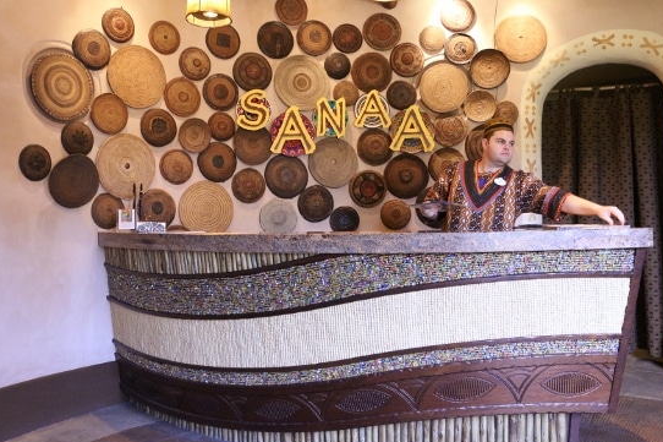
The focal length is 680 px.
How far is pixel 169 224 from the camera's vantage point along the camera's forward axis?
14.6 ft

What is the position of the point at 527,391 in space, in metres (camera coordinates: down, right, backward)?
(0.72, 0.83, -2.90)

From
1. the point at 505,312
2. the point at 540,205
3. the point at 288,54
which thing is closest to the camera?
the point at 505,312

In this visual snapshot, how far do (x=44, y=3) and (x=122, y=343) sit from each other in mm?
2073

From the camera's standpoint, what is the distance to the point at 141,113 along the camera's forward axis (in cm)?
437

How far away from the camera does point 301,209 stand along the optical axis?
4.94 meters

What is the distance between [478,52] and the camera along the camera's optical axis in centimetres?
515

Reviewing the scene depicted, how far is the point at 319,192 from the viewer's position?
4966 mm

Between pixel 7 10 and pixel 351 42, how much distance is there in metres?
2.38

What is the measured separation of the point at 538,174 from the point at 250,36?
7.88 ft

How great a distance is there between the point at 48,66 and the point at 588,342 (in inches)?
128

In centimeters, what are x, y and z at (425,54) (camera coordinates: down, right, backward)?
(-127, 72, -519)

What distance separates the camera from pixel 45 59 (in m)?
3.89

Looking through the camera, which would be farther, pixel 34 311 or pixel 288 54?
pixel 288 54

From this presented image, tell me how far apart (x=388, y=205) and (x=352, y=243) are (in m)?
2.16

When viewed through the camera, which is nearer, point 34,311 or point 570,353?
point 570,353

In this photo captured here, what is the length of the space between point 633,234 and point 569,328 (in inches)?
18.4

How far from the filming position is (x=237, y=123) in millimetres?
4738

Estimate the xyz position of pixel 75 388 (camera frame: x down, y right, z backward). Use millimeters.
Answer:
(1007, -1541, -4050)

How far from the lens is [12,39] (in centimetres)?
376

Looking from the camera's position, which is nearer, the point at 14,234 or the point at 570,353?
the point at 570,353

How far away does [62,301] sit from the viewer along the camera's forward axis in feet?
13.1

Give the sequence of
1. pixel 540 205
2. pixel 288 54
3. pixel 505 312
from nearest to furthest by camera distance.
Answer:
1. pixel 505 312
2. pixel 540 205
3. pixel 288 54
